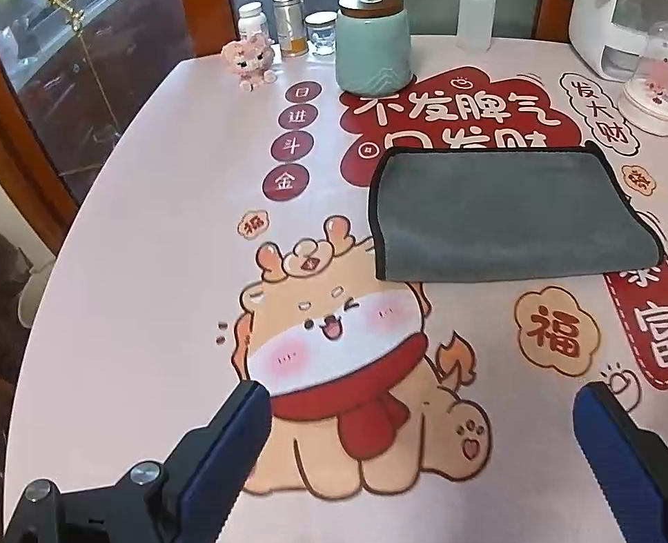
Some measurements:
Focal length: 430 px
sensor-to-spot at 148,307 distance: 16.2 inches
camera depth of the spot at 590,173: 16.7 inches
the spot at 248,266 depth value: 16.6 inches
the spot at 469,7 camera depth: 22.9 inches
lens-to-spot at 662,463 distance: 2.4 inches
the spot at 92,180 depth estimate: 45.0 inches
